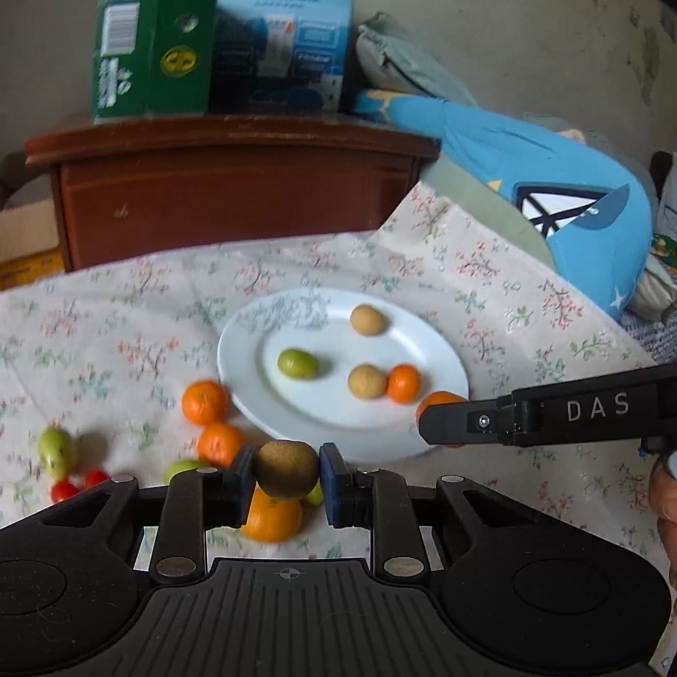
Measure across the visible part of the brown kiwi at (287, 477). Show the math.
Real size ≈ 2.2 cm
Endpoints: (287, 440), (287, 499)
Size in pixels = 499 − 440 = 59 px
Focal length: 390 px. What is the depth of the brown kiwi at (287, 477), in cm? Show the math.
Distance = focal length × real size / size in pixels = 390 × 2.2 / 59 = 14.5 cm
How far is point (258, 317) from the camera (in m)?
0.338
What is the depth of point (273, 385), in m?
0.287
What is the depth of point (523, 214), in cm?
34.8
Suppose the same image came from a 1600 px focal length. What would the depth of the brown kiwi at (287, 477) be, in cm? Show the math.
Distance = focal length × real size / size in pixels = 1600 × 2.2 / 59 = 59.7 cm
